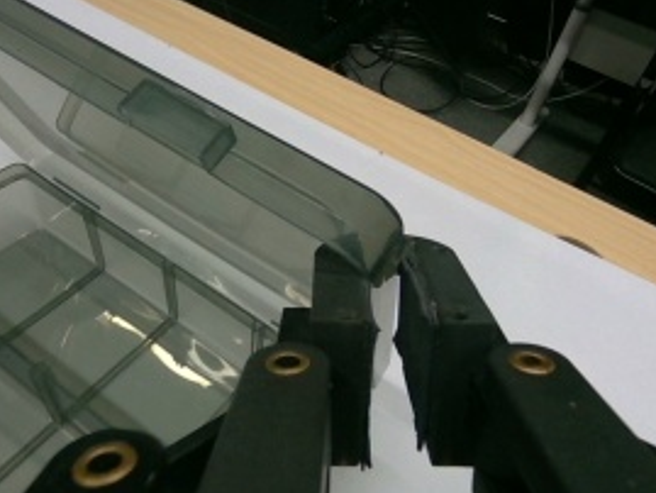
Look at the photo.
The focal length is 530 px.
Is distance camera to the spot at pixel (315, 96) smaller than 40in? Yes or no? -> yes
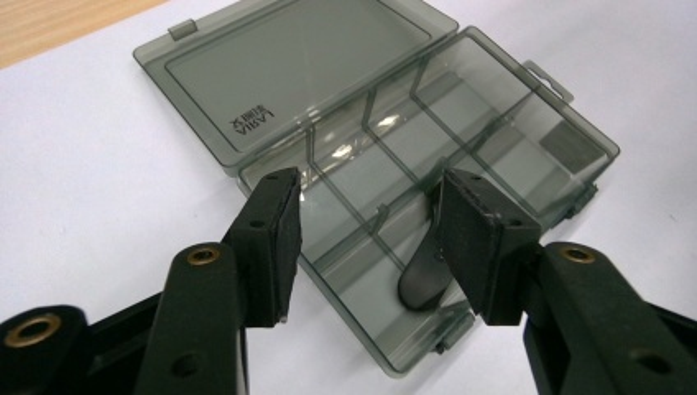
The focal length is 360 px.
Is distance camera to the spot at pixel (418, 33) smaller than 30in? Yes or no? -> yes
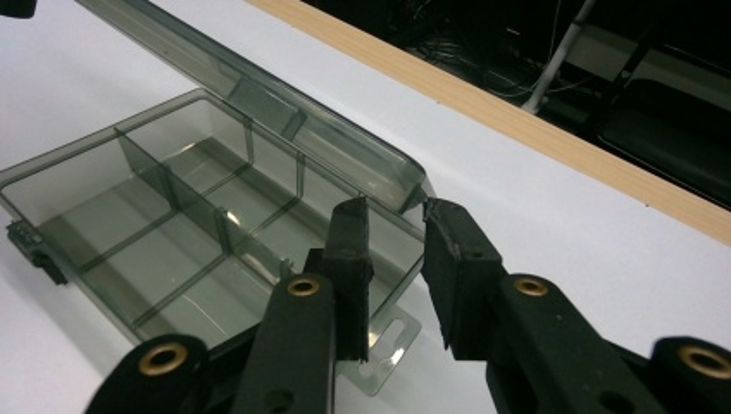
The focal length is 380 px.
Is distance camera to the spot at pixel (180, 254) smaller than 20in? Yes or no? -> yes
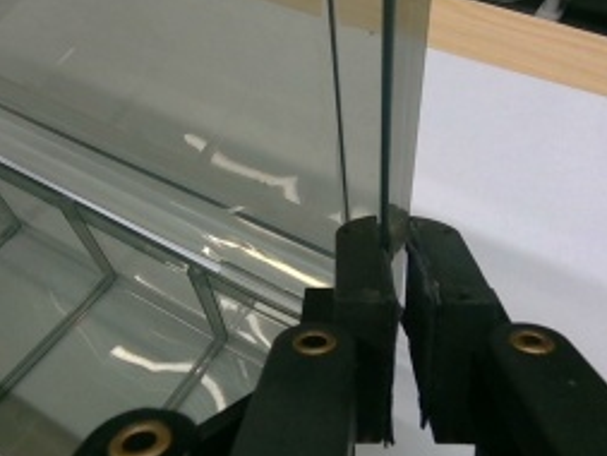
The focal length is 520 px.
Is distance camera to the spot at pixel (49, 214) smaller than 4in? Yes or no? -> no
